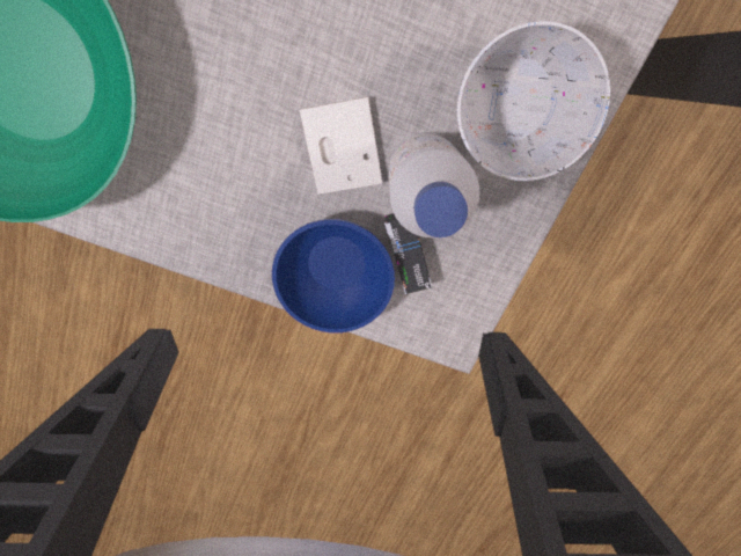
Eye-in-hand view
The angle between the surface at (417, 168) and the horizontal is 59 deg.
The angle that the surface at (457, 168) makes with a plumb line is 31 deg.
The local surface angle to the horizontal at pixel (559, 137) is 77 deg.
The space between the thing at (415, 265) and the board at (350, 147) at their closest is 2.8 centimetres.
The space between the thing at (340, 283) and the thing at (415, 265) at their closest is 0.6 centimetres.
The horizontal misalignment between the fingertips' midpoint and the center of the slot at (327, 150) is 3.1 centimetres.
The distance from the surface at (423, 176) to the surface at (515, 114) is 13.0 centimetres.
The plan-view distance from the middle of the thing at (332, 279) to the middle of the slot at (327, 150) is 9.8 centimetres.
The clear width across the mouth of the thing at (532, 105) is 9.1 centimetres.
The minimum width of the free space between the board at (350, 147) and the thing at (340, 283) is 2.2 centimetres.
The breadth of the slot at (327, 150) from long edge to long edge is 1.2 centimetres.
